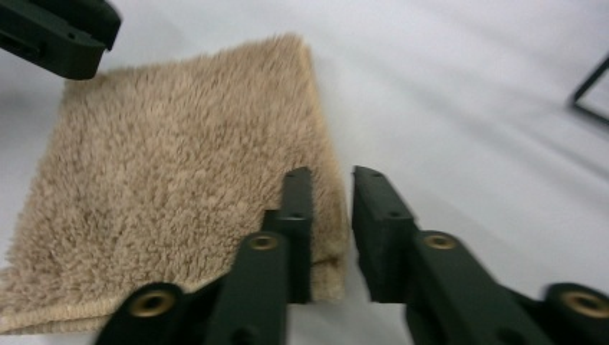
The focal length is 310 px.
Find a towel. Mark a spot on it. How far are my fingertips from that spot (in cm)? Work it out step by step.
Where the fingertips would meet: at (328, 196), depth ~ 11.2 cm
Towel: at (183, 134), depth ~ 13.7 cm
Ahead = object depth - fingertip depth = 13.7 - 11.2 = 2.5 cm
Right of the fingertips ~ -6.2 cm
Down from the fingertips ~ -2.5 cm
Total distance = sqrt(ahead**2 + right**2 + down**2) = sqrt(2.5**2 + (-6.2)**2 + (-2.5)**2) = 7.1 cm
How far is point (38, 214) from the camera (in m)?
0.120
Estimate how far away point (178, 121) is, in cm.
14.4
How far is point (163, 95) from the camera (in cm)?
15.8
